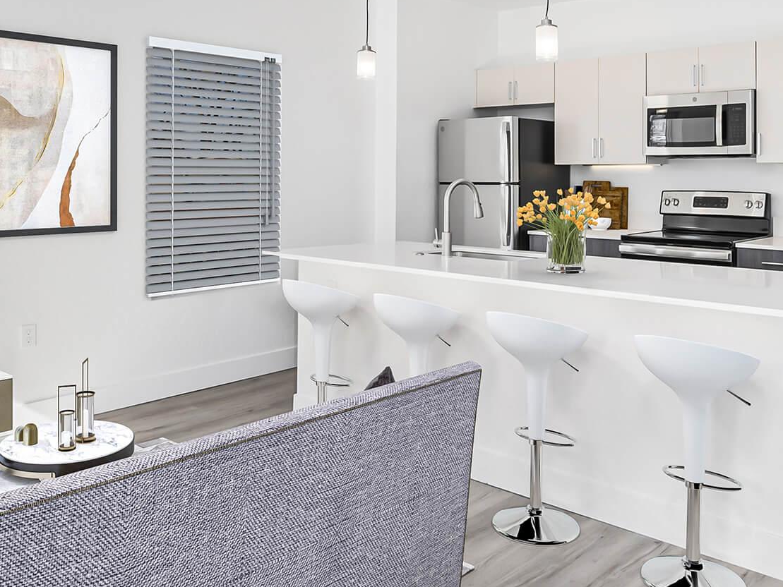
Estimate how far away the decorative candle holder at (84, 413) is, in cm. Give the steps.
Edge pixels: (85, 389), (85, 443)
Actual size ≈ 18.4 cm
Size in pixels = 443 − 389 = 54 px
Focal length ≈ 820 px
Depth = focal length × actual size ÷ size in pixels = 820 × 18.4 ÷ 54 = 279.4 cm
